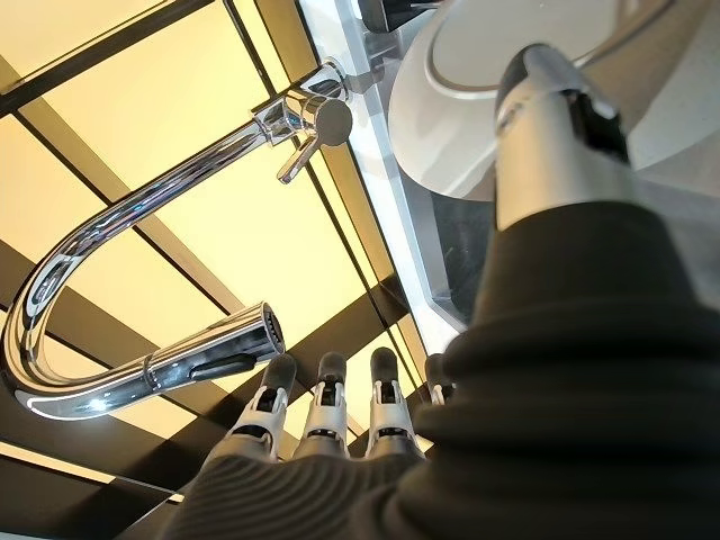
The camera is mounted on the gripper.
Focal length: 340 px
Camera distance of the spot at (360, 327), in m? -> Roughly 0.875 m
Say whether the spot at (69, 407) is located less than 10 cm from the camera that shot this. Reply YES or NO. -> NO
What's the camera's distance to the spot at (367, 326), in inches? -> Roughly 34.5 in
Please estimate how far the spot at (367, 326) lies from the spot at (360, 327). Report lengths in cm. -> Roughly 1.8 cm
